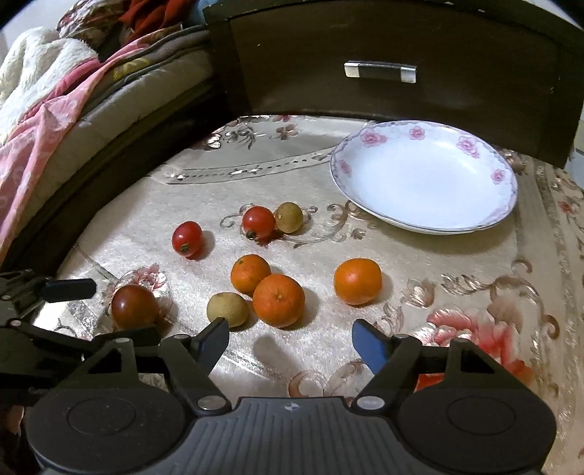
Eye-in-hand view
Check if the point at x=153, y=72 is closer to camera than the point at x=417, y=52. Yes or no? no
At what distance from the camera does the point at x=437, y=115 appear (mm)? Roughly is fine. 273 mm
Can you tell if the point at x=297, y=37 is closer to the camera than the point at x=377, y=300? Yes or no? no
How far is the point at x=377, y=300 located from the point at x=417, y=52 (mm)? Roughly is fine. 287 mm
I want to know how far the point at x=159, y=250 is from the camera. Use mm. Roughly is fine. 252 mm
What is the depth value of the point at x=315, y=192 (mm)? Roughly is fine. 266 mm
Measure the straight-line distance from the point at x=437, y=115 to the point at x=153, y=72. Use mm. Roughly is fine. 400 mm
